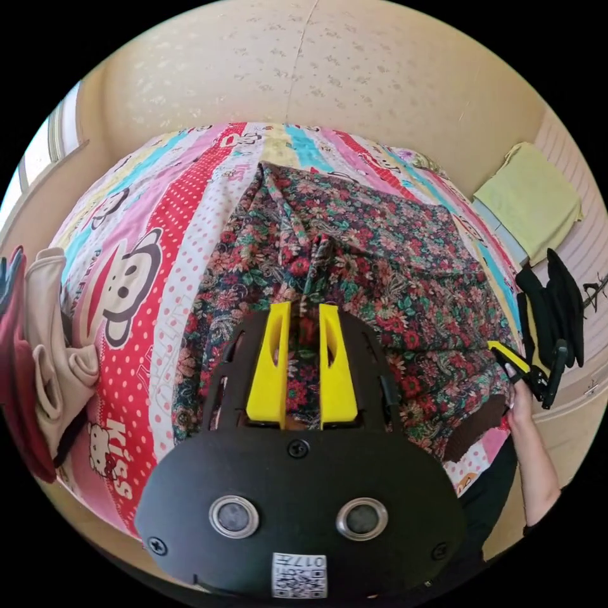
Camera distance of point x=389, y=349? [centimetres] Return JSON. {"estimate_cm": 17.9}
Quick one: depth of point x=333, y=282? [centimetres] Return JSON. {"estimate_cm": 17.7}
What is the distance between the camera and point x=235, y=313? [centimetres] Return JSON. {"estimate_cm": 17.0}
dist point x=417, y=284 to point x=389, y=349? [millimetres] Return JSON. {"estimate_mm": 114}
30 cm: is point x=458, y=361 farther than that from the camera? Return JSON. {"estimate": false}
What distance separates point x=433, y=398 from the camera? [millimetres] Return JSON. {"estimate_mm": 157}
